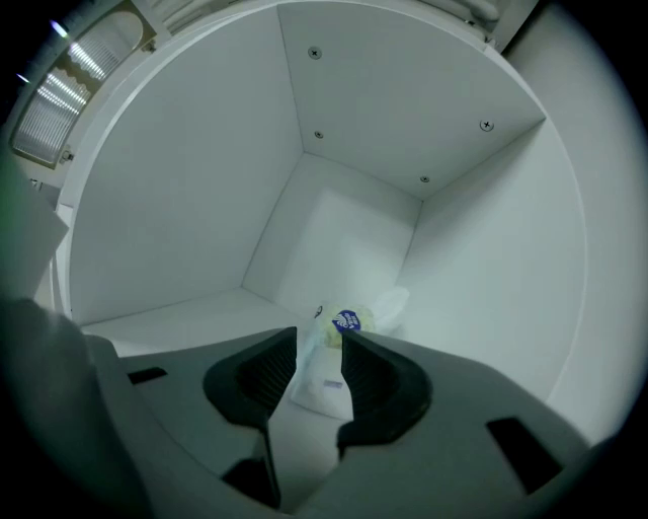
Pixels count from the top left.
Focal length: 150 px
<question>What depth does the camera see the point at x=365, y=127 at?
[a] 640 mm
[b] 409 mm
[c] 167 mm
[d] 261 mm</question>
<answer>[c]</answer>
<question>I need to know: is the point at x=335, y=174 over 500 mm from the camera?
[a] Yes
[b] No</question>
<answer>[b]</answer>
<question>For the log: distance between the point at x=282, y=125 and the point at x=197, y=234?
[a] 117 mm
[b] 177 mm</question>
<answer>[b]</answer>
<question>How far does the point at x=197, y=234 lie from the point of view of this shot?
[a] 72 mm
[b] 126 mm</question>
<answer>[b]</answer>
